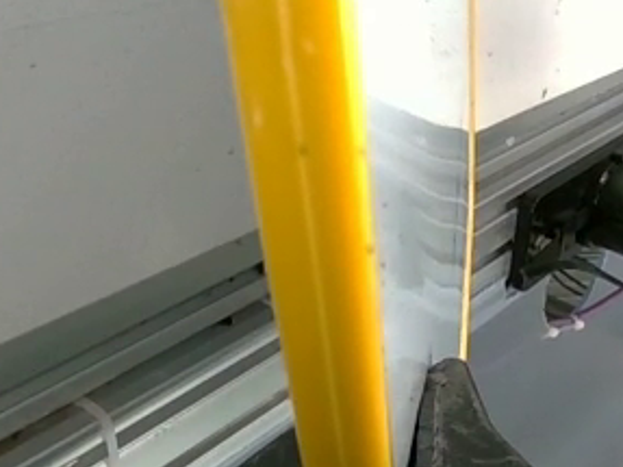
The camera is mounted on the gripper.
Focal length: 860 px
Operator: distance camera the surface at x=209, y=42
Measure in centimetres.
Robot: 29.5
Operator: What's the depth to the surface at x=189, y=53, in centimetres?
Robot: 29.0
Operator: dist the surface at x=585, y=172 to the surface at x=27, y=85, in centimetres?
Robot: 39.2
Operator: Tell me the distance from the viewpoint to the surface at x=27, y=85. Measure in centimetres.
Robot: 25.3
